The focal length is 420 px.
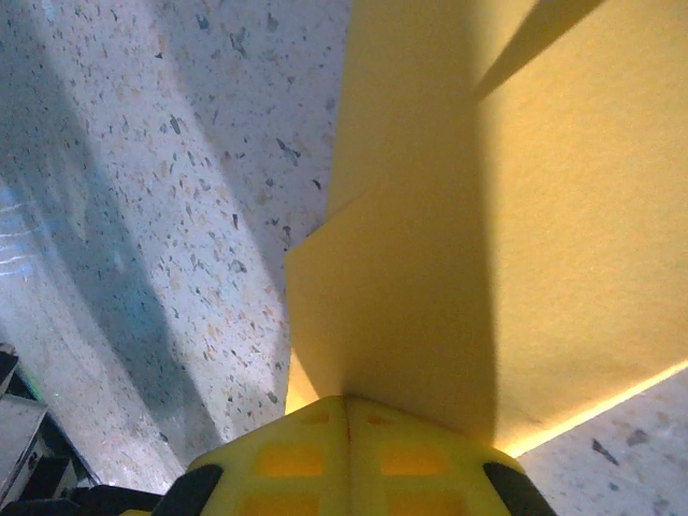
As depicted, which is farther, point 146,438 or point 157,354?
point 146,438

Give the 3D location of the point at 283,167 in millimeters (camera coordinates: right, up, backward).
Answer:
(-12, 19, -84)

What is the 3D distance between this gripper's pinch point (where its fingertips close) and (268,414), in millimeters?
34

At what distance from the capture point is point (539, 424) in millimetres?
63

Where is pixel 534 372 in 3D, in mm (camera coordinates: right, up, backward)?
(27, -16, -61)

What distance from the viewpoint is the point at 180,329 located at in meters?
0.137

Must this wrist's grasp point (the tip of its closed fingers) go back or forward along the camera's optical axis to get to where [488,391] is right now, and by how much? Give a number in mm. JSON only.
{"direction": "back", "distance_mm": 27}

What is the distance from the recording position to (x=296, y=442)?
0.071m

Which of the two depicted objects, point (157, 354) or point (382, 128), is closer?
point (382, 128)

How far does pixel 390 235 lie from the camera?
69 millimetres

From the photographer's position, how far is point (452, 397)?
0.071 meters

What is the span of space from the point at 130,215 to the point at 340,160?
0.093 metres

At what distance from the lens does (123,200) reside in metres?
0.136

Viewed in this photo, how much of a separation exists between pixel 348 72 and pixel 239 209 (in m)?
0.043

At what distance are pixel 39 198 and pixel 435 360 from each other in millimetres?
205

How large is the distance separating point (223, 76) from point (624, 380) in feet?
0.291

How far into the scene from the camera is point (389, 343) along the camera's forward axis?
3.02 inches

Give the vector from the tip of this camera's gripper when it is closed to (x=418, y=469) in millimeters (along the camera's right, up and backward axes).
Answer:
(11, 1, 24)

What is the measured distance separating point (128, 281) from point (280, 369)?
0.267 ft

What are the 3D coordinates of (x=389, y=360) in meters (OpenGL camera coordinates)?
(0.008, -0.018, -0.078)

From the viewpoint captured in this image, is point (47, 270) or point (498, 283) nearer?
point (498, 283)

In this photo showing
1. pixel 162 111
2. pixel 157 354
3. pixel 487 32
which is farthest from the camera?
pixel 157 354

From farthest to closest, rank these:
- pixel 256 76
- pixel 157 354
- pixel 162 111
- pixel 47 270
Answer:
pixel 47 270, pixel 157 354, pixel 162 111, pixel 256 76

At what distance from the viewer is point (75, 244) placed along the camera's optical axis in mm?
179

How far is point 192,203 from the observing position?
0.359ft

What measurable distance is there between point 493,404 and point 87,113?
145mm

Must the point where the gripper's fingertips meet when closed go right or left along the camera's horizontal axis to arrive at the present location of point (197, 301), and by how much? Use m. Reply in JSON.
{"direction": "left", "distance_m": 0.045}
